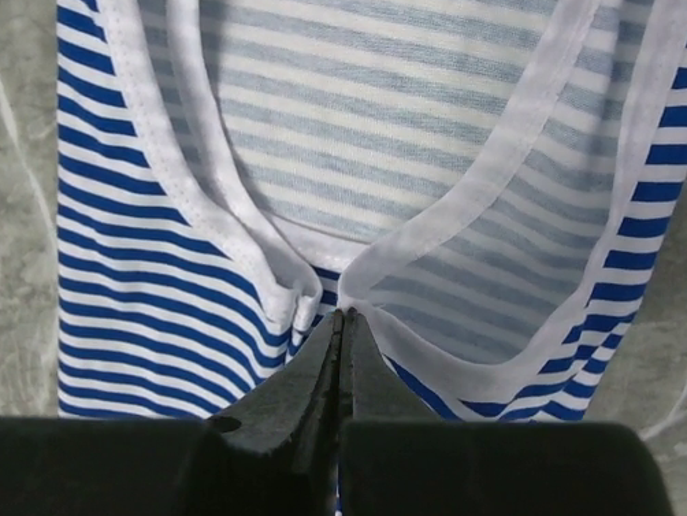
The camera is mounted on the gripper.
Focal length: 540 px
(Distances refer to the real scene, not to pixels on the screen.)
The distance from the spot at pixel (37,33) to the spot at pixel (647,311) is 226 millimeters.
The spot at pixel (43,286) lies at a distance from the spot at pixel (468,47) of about 193 millimeters.
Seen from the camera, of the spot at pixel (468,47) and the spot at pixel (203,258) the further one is the spot at pixel (203,258).
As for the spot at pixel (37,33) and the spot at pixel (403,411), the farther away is the spot at pixel (37,33).
